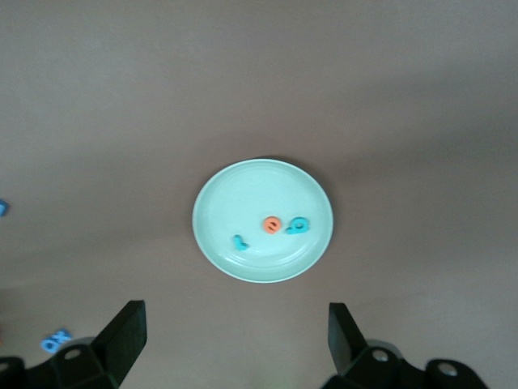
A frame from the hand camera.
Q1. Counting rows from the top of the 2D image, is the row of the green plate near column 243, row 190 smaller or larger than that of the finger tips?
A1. Smaller.

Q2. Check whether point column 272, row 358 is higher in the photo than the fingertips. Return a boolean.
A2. False.

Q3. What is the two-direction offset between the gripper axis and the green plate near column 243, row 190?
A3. Left 12mm; up 34mm.

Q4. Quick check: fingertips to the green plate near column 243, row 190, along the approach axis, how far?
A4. 289mm.

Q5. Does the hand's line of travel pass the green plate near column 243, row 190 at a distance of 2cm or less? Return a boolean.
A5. False

